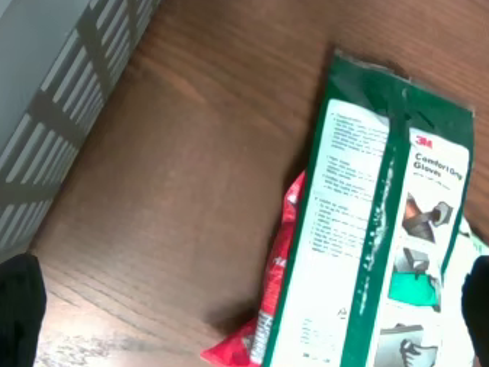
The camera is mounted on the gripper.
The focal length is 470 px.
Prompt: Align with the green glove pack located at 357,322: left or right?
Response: Right.

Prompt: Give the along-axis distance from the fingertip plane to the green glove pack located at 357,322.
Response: 6.3 in.

